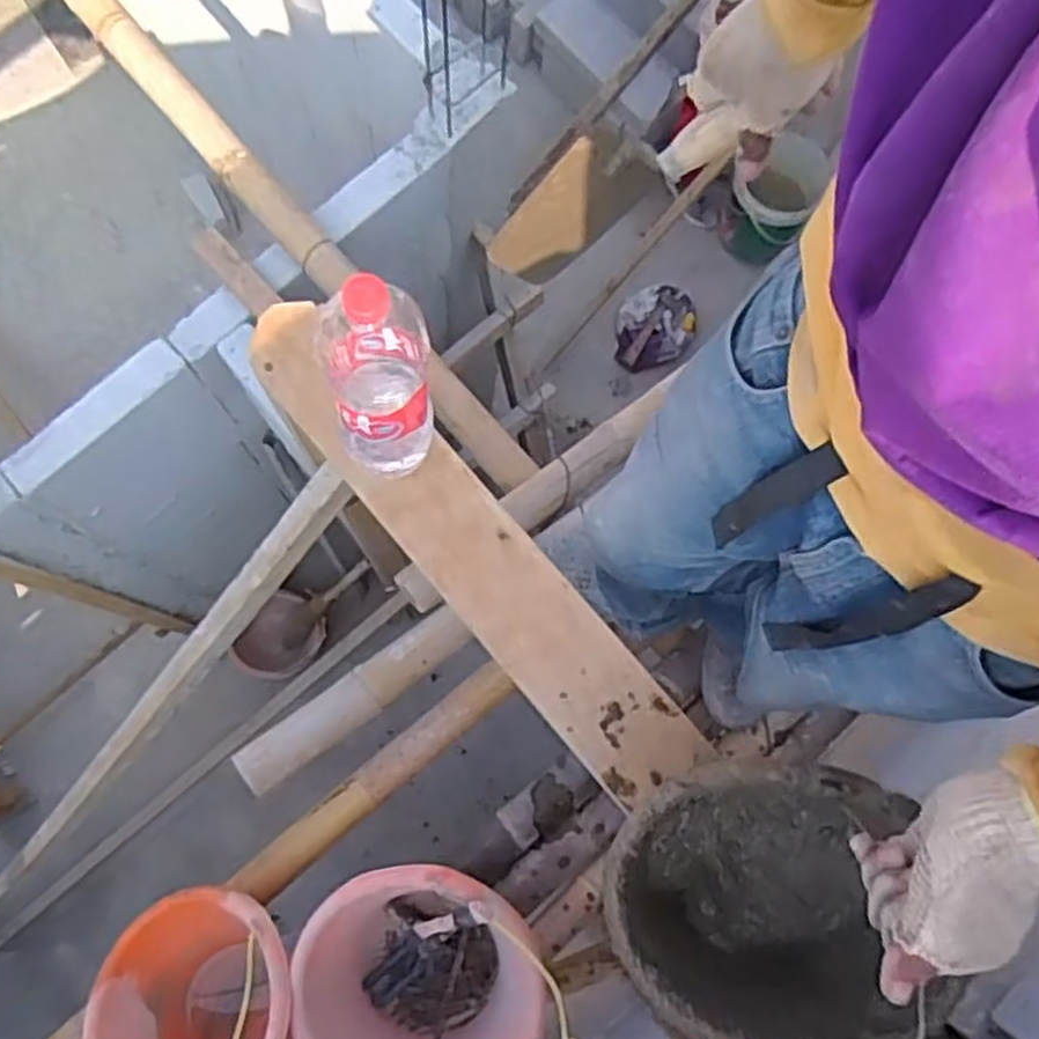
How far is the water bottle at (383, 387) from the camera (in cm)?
74.8
